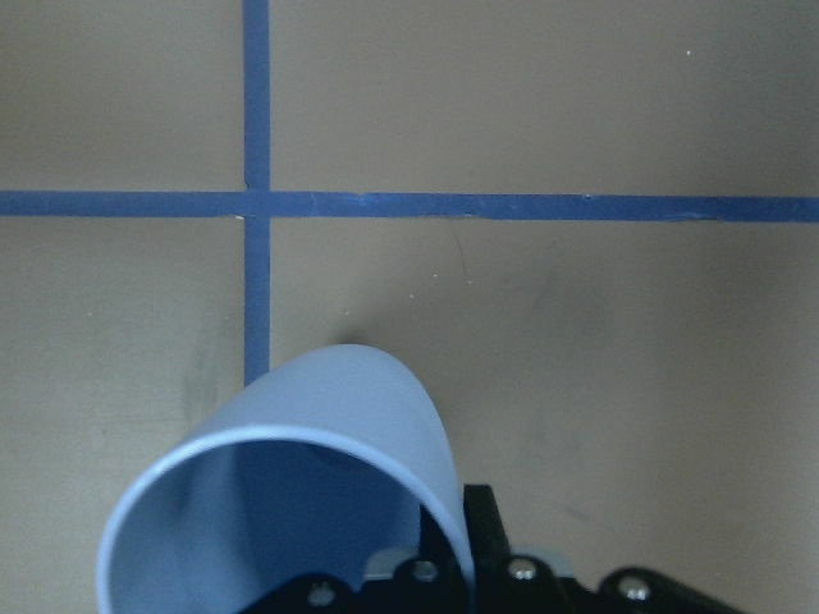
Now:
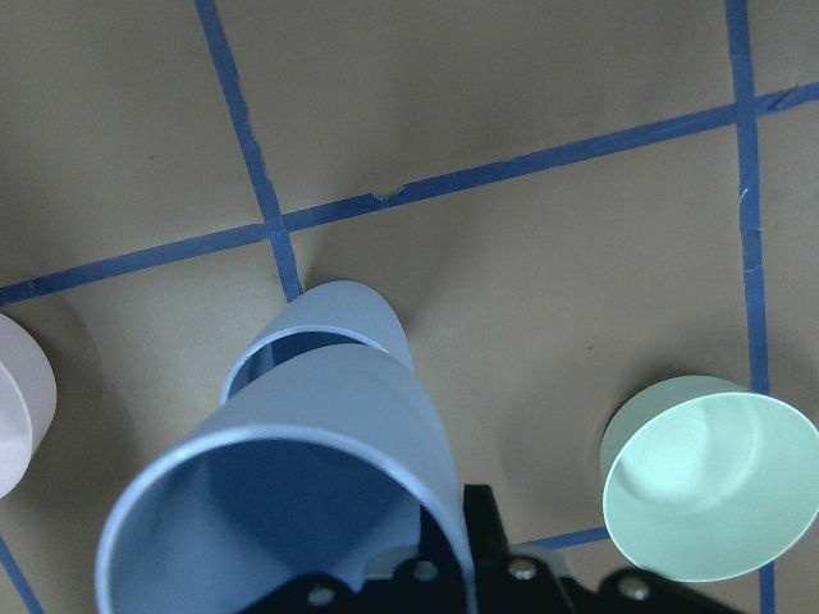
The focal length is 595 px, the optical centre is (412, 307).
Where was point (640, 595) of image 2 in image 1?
on the gripper
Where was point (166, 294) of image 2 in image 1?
out of view
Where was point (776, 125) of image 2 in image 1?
out of view
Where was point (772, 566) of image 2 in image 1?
out of view
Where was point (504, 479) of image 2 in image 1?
out of view
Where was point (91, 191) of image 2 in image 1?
out of view
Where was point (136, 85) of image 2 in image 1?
out of view
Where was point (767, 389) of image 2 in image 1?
out of view
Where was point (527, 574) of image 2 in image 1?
on the gripper
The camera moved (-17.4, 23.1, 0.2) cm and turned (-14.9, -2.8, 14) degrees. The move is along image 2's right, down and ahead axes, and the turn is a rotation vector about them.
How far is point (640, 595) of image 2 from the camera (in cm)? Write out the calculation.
In image 1: it moves with the camera, so can't triangulate
Depth: about 10.2 cm
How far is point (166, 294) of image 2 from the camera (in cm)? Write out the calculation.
In image 1: out of view, so can't triangulate
Depth: about 32.5 cm
